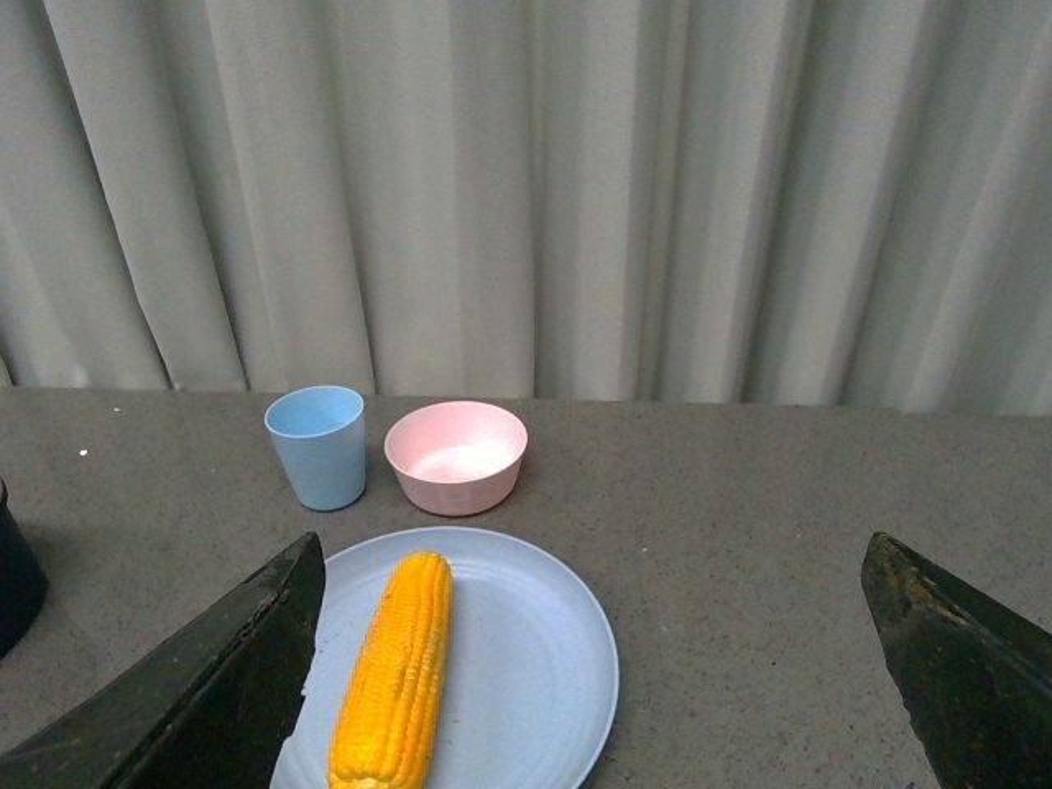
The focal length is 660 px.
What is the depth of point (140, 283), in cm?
63.7
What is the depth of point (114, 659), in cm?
41.9
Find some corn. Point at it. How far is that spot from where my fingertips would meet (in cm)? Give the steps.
Where the fingertips would meet: at (578, 549), depth: about 10.0 cm
Corn: at (396, 666), depth: about 35.3 cm
Ahead = object depth - fingertip depth = 35.3 - 10.0 = 25.3 cm
Right of the fingertips: about -7.8 cm
Down from the fingertips: about 12.1 cm
Distance = sqrt(ahead^2 + right^2 + down^2) = sqrt(25.3^2 + (-7.8)^2 + 12.1^2) = 29.1 cm
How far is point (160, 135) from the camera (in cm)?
57.1
